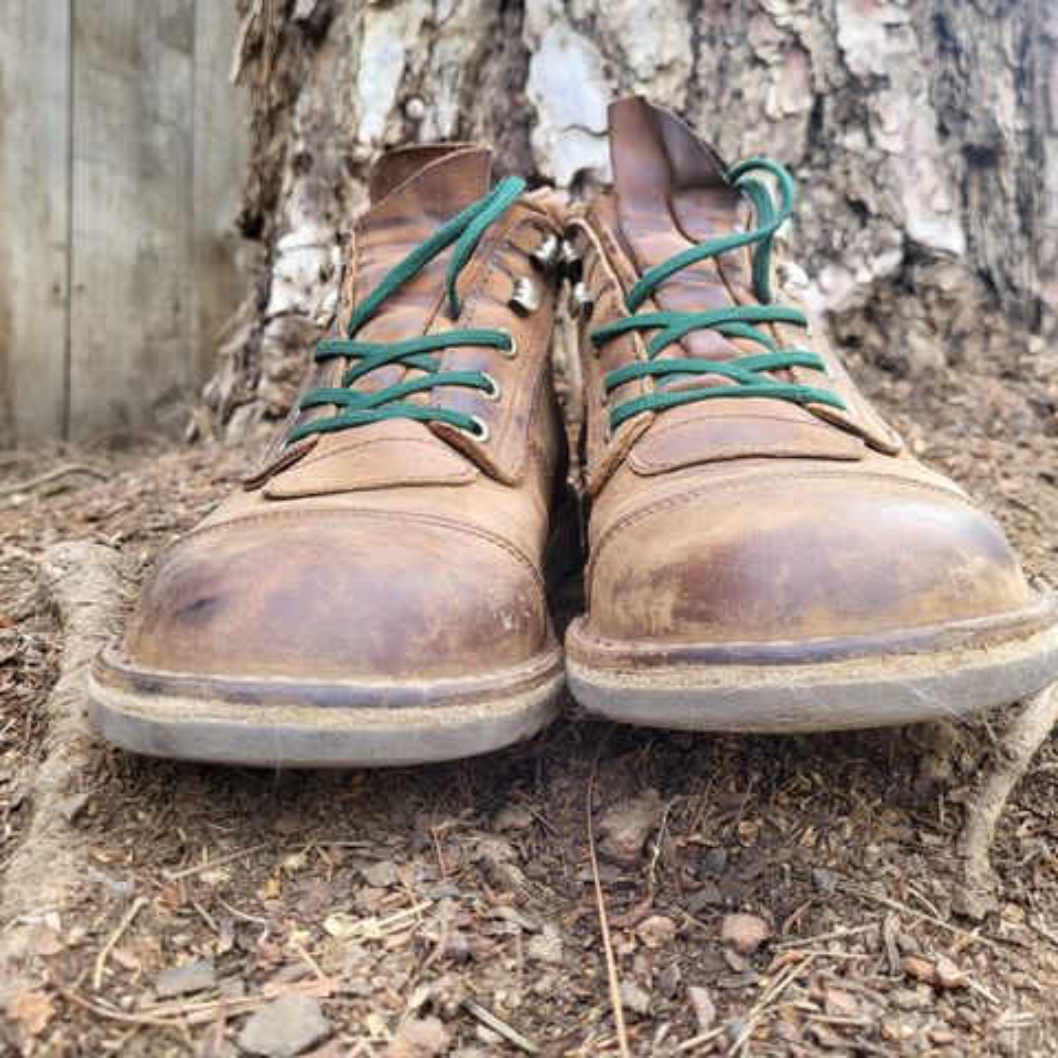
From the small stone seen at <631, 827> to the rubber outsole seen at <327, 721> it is 83 mm.
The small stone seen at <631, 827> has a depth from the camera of 432 mm.
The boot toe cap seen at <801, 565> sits 415 mm from the camera.
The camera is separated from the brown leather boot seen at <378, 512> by 442 mm.
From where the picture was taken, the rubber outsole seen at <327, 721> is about 401 mm away.
